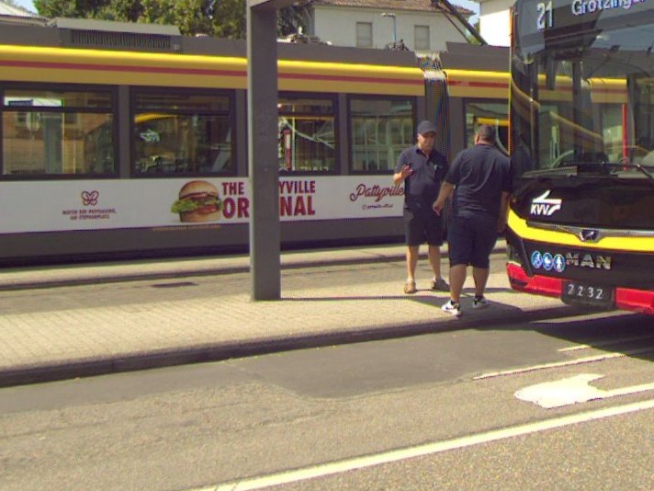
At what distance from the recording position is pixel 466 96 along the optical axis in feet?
52.1

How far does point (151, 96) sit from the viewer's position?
602 inches

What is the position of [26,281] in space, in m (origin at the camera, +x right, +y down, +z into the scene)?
(-3.53, 0.39, 10.75)

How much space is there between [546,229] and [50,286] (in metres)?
5.94

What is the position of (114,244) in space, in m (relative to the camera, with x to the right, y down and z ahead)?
(-2.95, -0.03, 12.71)

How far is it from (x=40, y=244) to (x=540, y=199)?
7.40 m

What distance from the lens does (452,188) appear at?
8031mm

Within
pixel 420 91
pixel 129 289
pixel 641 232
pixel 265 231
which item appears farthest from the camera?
pixel 420 91

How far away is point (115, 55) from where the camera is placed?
41.2 ft

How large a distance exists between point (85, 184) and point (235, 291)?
14.5ft

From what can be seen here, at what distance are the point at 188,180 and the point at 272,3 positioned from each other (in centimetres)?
510

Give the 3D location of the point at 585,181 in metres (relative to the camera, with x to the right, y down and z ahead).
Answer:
(2.01, -0.48, 6.99)

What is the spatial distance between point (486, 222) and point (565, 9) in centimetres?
191

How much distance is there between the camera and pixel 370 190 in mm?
14763

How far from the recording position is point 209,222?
13402 mm

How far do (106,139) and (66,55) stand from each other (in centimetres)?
122

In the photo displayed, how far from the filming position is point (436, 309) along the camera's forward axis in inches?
324

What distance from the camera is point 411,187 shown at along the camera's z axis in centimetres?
916

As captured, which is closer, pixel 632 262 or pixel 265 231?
pixel 632 262

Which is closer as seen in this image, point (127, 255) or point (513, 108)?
point (513, 108)

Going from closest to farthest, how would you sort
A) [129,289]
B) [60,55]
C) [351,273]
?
[129,289] → [351,273] → [60,55]

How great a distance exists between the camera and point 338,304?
8.38 meters

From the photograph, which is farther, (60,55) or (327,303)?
(60,55)
